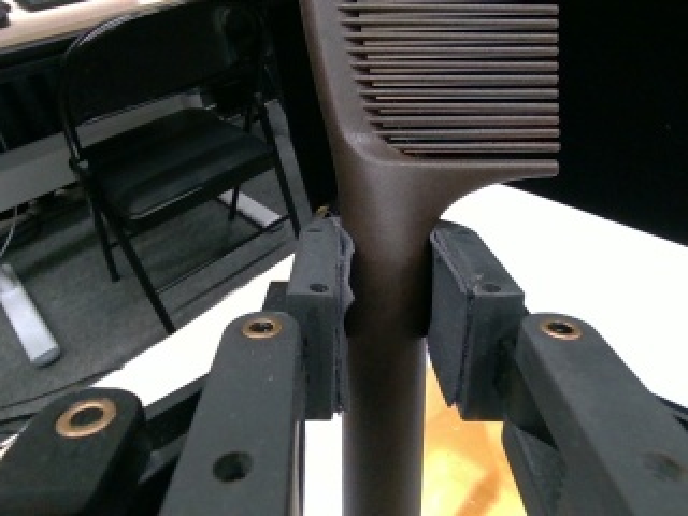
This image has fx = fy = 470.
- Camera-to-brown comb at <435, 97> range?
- 96 mm.
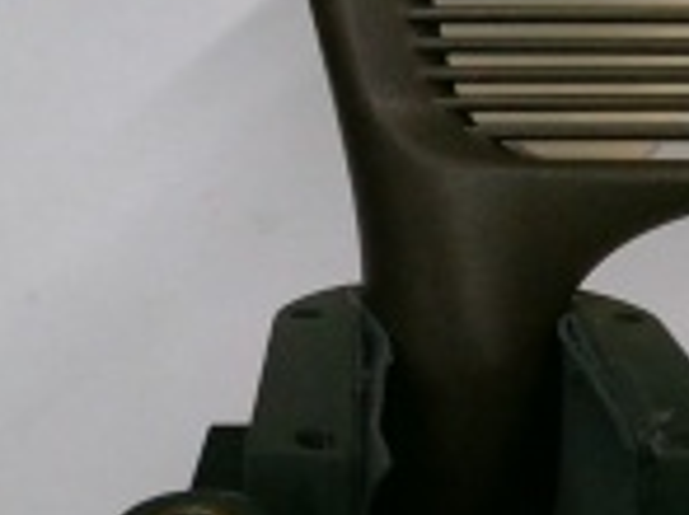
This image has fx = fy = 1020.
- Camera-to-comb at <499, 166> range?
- 94 mm.
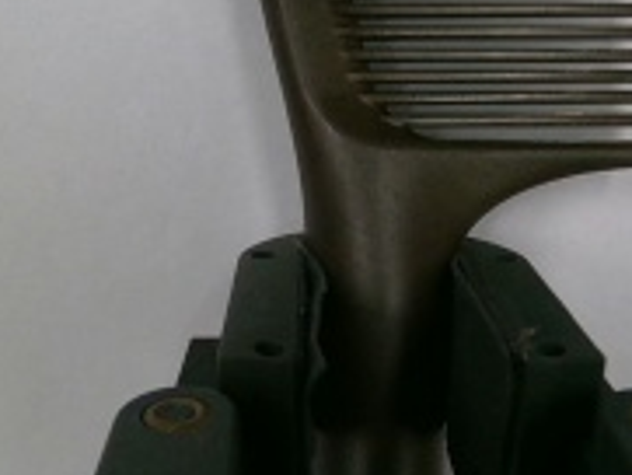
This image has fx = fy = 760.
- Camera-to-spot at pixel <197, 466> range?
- 64 mm.
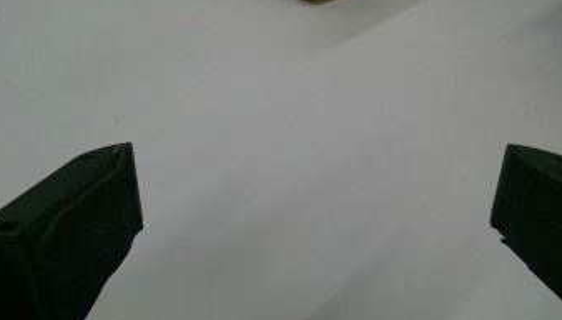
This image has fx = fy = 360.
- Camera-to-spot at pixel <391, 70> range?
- 263 mm.
